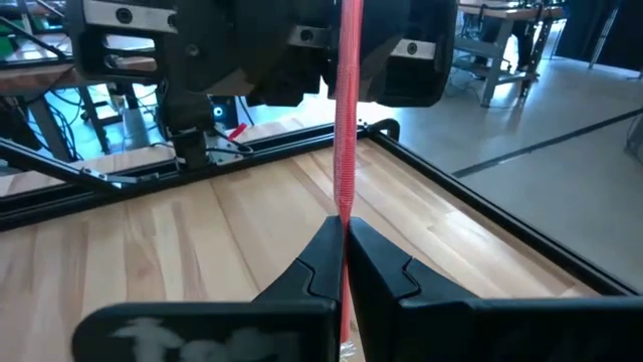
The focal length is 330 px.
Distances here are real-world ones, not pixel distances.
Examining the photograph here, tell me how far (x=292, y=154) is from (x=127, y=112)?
7.774 feet

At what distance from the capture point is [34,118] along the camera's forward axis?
124.0 centimetres

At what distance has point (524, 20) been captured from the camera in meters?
2.90

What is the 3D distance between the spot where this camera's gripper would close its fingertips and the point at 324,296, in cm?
5.1

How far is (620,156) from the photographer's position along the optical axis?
7.724ft

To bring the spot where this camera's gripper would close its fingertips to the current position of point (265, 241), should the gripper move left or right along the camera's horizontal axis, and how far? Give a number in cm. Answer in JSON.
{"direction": "left", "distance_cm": 8.5}

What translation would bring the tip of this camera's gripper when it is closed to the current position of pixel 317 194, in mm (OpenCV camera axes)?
(-13, 7, 441)

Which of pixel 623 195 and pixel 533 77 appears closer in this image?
pixel 623 195

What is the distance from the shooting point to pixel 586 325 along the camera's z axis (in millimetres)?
35

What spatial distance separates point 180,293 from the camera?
0.39 meters

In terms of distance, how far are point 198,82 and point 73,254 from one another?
1.414 feet

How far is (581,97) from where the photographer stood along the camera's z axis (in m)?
3.37

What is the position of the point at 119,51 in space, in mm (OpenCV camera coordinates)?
(-91, -58, 147)

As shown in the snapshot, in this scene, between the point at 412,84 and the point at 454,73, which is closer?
the point at 412,84

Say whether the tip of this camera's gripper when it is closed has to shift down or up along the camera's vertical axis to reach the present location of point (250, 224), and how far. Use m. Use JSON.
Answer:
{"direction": "down", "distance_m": 0.048}

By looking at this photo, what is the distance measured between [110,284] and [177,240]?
0.307 ft

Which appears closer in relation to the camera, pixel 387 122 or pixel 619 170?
pixel 387 122

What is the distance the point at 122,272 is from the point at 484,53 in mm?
3409

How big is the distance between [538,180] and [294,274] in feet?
8.18

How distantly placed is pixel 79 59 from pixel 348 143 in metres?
0.12

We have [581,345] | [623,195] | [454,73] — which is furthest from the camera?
[454,73]

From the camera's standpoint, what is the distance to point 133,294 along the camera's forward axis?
1.255 ft

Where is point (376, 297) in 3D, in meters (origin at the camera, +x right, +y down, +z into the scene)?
(0.013, 0.027, 0.076)

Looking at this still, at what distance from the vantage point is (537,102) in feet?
10.65

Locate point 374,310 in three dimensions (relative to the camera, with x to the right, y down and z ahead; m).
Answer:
(0.013, 0.031, 0.078)

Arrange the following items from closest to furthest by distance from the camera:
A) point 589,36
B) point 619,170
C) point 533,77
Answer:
1. point 619,170
2. point 533,77
3. point 589,36

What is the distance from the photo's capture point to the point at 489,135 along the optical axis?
2659 mm
